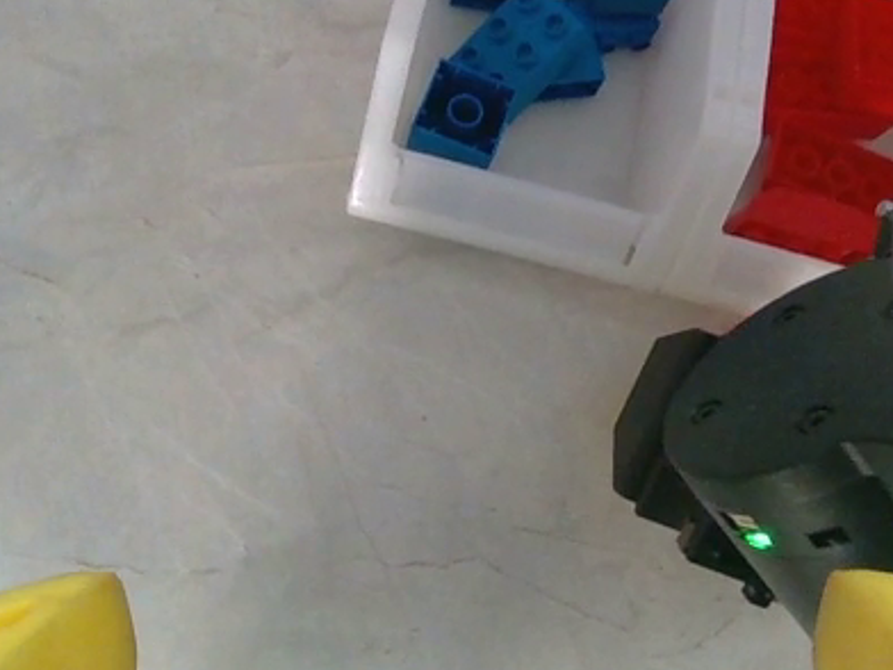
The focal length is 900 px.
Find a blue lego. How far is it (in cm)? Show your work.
Location: (459, 126)
Endpoints: (423, 102), (502, 131)
Size in pixels = sqrt((502 - 423)^2 + (131 - 102)^2) = 84 px
True size ≈ 3.1 cm
Depth = focal length * true size / size in pixels = 900 * 3.1 / 84 = 33.2 cm
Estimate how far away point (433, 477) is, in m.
0.328
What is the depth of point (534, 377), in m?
0.347
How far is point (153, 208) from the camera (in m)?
0.340
